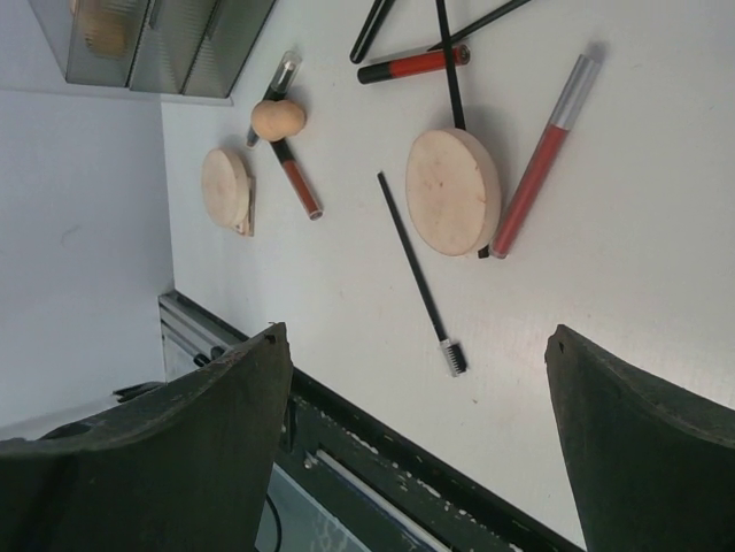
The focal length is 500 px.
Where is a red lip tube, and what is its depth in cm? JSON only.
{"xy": [564, 117], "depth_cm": 28.3}
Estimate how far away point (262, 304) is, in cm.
58.7
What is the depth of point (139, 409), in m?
0.084
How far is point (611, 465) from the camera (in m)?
0.098
